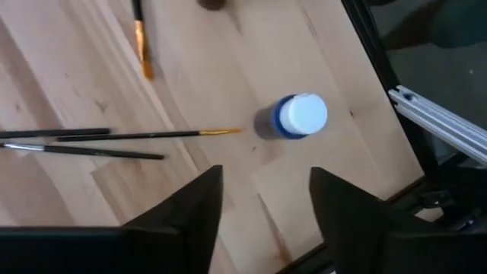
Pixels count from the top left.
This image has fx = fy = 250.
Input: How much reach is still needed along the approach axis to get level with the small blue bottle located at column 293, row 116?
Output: ~5.6 cm
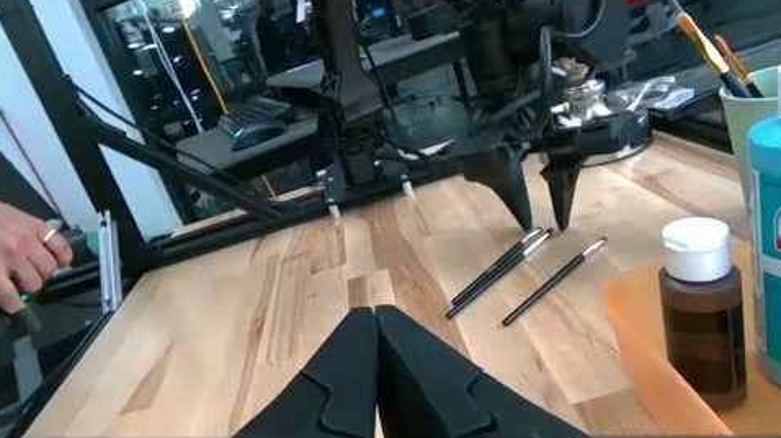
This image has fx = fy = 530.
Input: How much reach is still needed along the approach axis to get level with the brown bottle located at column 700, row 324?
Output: ~12.5 cm
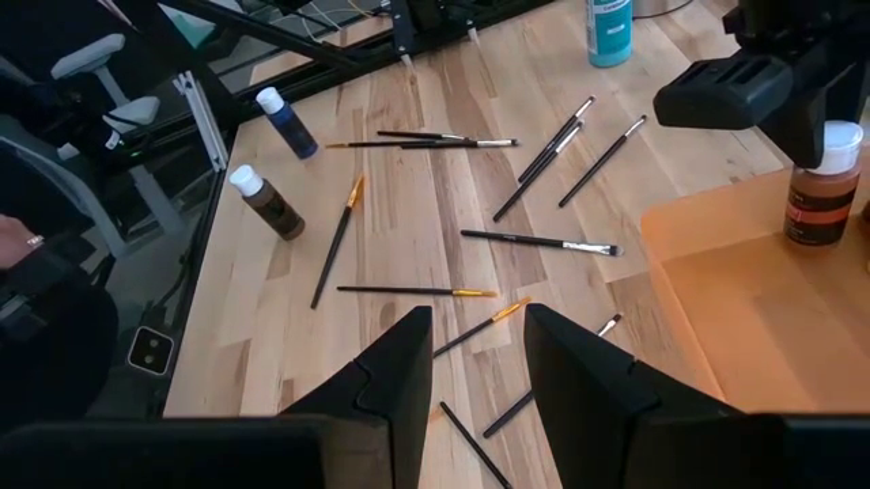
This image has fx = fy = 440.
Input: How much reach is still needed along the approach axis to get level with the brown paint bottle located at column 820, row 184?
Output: ~18.2 cm
